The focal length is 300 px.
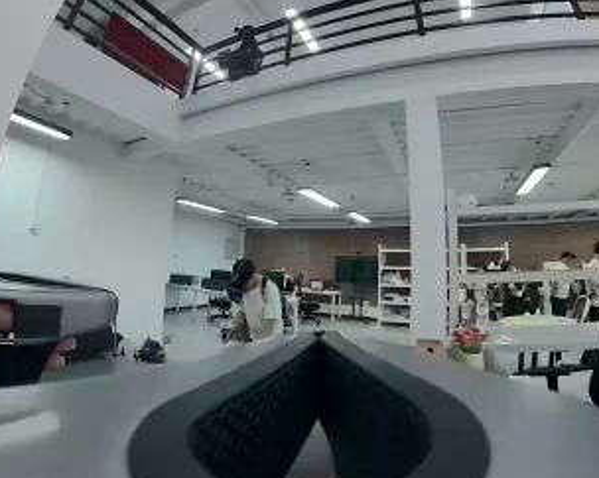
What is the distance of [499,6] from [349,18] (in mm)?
1297

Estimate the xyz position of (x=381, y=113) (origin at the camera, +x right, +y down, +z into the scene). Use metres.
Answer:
(0.574, -0.885, 1.904)

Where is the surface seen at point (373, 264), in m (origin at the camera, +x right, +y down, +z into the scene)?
(1.494, 0.539, 5.916)

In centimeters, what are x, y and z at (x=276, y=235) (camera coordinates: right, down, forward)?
(-48.6, -8.0, 630.9)

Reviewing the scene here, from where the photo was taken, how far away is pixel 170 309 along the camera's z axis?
6.256 m

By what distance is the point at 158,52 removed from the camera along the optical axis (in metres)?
2.660

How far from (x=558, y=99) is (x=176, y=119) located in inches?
127.65

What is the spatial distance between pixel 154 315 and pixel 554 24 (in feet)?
16.821

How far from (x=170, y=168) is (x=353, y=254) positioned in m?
3.916

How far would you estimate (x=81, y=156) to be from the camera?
2.929 meters

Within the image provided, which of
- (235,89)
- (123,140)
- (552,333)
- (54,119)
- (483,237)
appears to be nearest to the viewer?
(552,333)

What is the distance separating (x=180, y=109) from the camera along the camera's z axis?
8.773 ft

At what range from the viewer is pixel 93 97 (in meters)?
2.051

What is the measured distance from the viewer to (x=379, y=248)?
19.148 feet

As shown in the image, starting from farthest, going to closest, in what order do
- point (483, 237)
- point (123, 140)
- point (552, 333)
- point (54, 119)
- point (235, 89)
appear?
point (483, 237) > point (123, 140) > point (54, 119) > point (235, 89) > point (552, 333)

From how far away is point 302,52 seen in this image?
2.546 meters

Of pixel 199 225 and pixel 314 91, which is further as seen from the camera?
pixel 199 225

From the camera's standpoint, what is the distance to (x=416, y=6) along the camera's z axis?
184.1 centimetres

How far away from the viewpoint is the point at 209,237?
5951 mm

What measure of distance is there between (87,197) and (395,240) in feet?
17.082

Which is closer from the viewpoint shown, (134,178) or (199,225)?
(134,178)

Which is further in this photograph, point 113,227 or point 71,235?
point 113,227

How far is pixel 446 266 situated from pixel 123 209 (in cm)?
365.3
